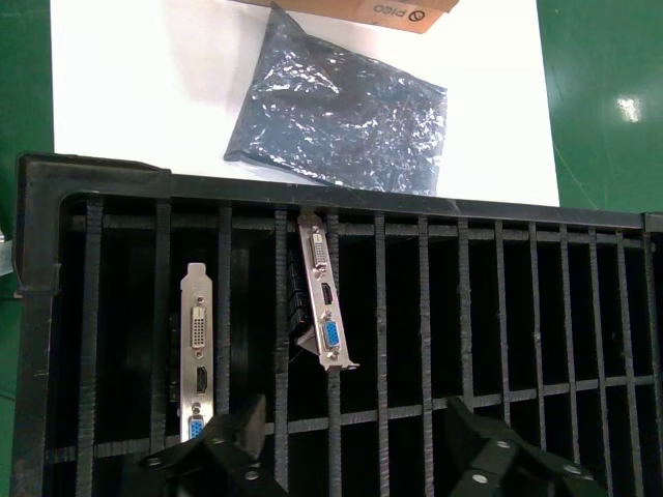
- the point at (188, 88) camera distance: 39.6 cm
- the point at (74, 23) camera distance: 36.5 cm
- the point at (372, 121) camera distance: 45.1 cm
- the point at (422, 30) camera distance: 48.9 cm
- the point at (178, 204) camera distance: 25.7 cm
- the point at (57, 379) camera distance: 22.5 cm
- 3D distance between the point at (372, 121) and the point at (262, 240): 21.8 cm
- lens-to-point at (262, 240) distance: 31.2 cm
